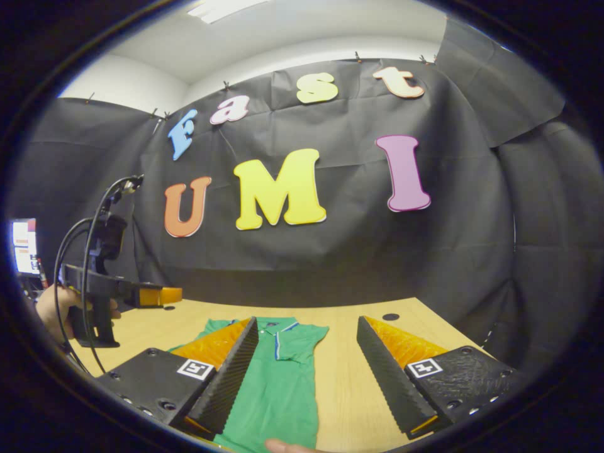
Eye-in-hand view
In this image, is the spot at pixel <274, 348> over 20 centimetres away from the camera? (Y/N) Y
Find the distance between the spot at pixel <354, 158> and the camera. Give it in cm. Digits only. 65.6
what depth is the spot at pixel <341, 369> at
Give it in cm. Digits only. 31.4
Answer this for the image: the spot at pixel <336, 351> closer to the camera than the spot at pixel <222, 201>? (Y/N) Y
